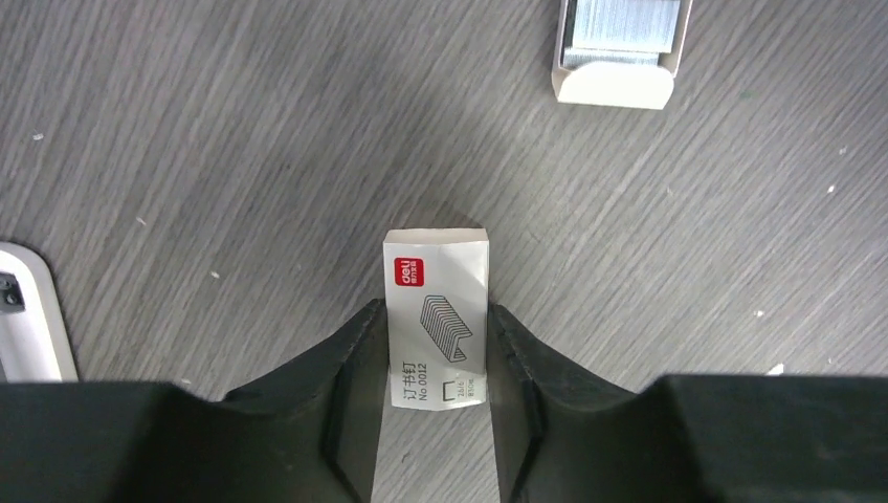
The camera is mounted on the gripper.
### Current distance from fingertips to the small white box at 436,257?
approximately 0.028 metres

